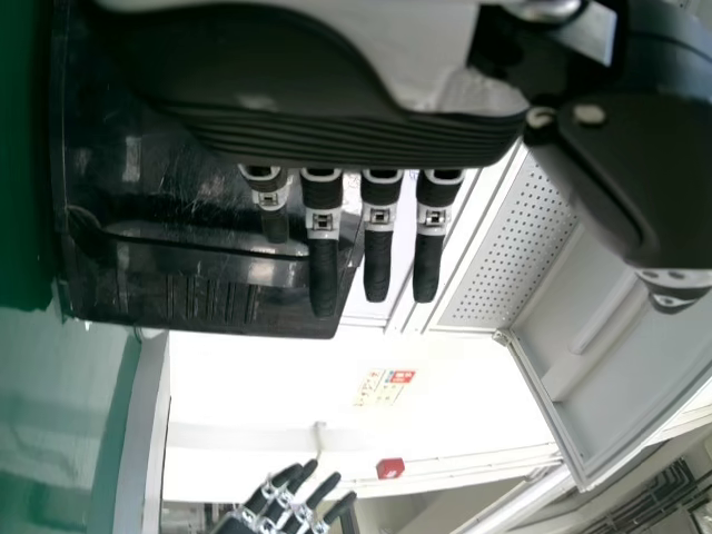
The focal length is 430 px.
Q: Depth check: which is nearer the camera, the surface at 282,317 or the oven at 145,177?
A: oven at 145,177
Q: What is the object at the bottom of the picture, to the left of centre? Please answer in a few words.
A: A second robotic hand
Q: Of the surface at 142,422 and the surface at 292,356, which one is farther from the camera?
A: surface at 292,356
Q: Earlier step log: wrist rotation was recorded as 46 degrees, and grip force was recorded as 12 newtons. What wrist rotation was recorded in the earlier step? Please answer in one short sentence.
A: The recorded wrist rotation was 46 degrees.
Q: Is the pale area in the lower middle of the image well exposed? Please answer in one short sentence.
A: No, it is overexposed and appears almost pure white.
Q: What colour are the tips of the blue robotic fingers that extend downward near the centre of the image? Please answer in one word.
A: Black
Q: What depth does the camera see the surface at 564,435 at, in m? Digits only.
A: 0.864
